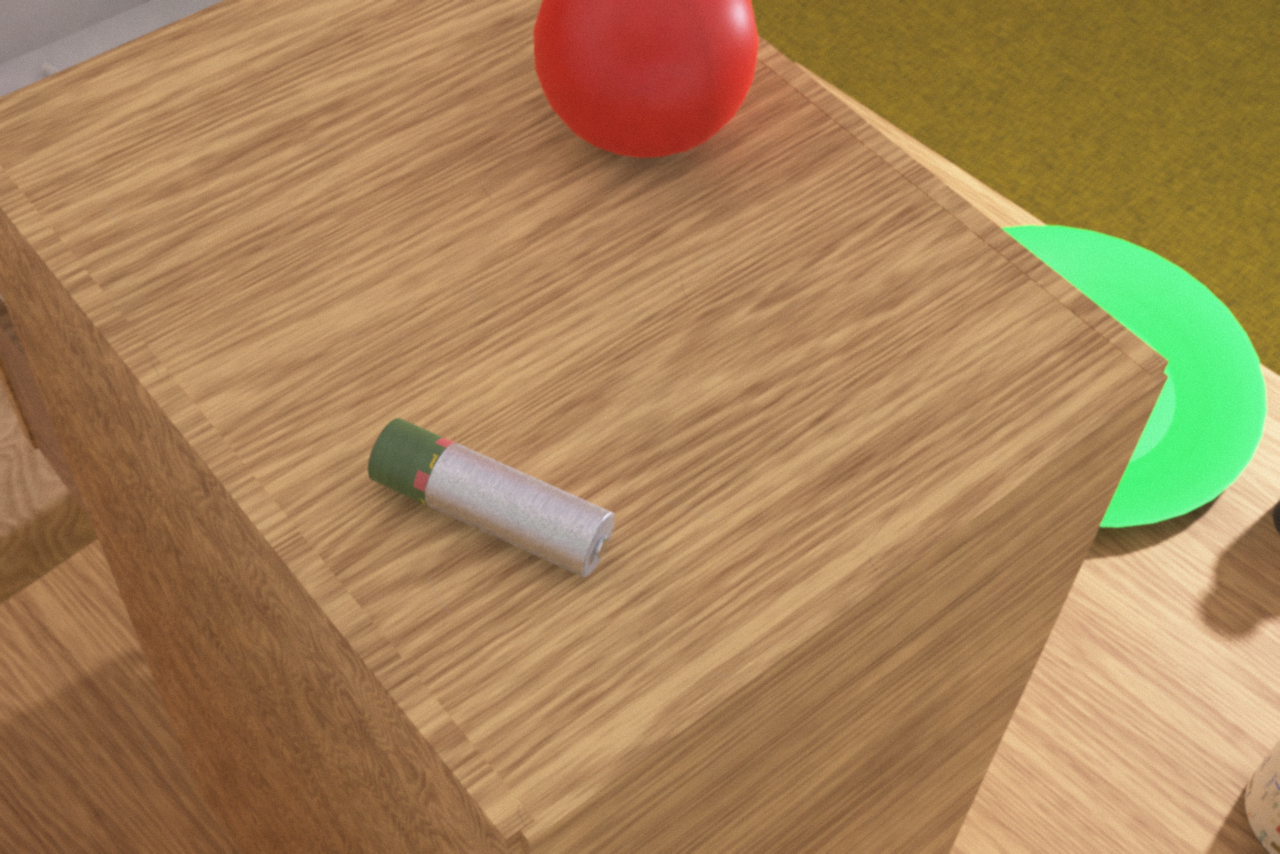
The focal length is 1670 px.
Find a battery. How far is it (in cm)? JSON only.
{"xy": [491, 496], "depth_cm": 43.1}
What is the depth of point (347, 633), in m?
0.424
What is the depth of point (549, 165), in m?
0.530
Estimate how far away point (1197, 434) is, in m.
1.084
